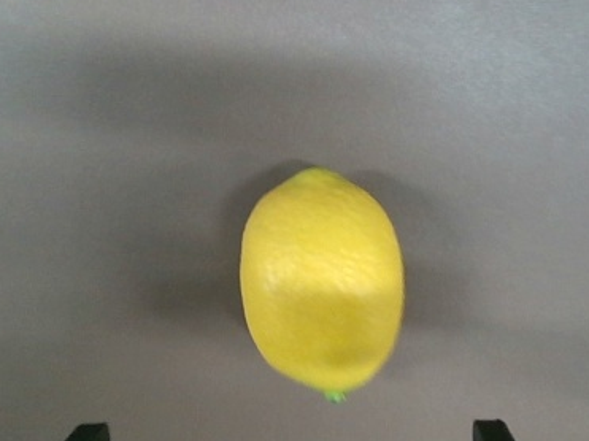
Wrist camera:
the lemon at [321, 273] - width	6.0 centimeters
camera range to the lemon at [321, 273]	21.4 centimeters
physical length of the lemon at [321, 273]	8.5 centimeters
